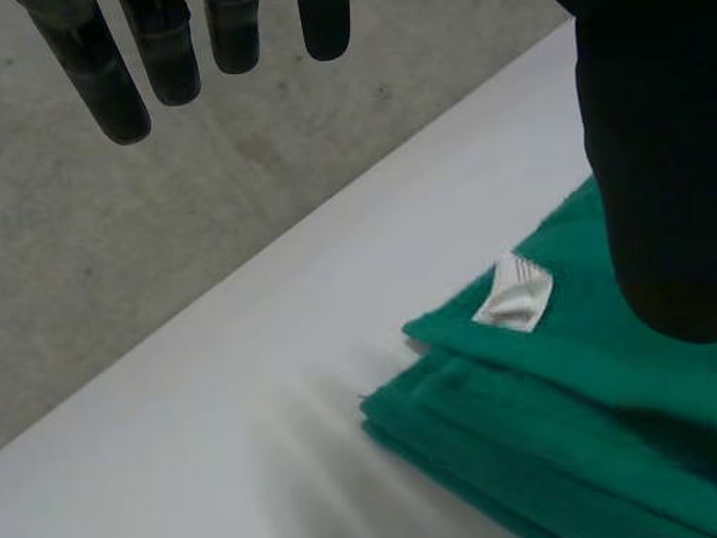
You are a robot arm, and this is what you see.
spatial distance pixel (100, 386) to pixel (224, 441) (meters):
0.307
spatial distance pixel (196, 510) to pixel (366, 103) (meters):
0.558
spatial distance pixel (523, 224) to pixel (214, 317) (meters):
0.330
